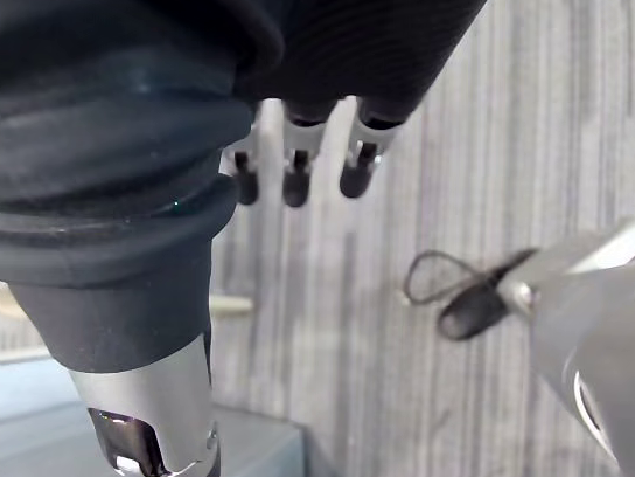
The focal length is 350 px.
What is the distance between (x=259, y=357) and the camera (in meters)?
0.77

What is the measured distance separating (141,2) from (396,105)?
8.5cm

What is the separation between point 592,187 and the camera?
57.8cm

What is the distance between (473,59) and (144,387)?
75.9 cm

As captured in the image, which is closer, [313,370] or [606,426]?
[606,426]

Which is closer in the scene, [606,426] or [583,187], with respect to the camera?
[606,426]

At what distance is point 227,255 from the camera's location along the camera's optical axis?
0.84 metres

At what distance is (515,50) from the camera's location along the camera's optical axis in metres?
0.64

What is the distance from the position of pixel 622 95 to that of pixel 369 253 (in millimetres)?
453

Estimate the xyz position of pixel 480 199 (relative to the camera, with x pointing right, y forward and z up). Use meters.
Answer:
(0.276, 0.635, 0.067)

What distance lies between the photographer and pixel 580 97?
1.960 feet

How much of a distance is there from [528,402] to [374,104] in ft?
2.08

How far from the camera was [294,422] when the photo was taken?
28.55 inches

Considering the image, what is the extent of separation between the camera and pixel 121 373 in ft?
0.19

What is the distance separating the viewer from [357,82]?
92 mm

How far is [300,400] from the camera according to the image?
0.72m

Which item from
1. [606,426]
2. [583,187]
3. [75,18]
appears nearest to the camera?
[75,18]

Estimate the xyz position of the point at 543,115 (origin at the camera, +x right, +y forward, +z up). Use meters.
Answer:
(0.365, 0.614, 0.200)

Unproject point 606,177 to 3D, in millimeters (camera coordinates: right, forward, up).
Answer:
(433, 574, 92)

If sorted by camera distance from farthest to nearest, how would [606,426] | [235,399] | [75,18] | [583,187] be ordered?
[235,399]
[583,187]
[606,426]
[75,18]

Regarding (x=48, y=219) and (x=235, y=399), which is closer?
(x=48, y=219)

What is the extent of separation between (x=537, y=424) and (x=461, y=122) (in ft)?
1.67

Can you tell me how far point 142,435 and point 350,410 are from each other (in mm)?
690
